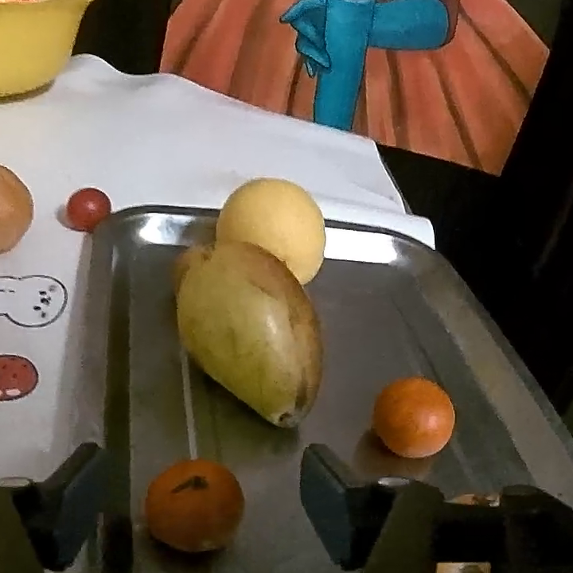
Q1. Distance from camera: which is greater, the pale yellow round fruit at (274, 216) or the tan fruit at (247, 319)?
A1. The pale yellow round fruit is deeper.

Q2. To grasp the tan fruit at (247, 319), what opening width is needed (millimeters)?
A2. About 65 mm, judging by the image.

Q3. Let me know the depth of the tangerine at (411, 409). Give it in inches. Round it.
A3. About 8 in.

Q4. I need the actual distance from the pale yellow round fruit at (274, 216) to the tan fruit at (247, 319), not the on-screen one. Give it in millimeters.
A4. Just about 75 mm.

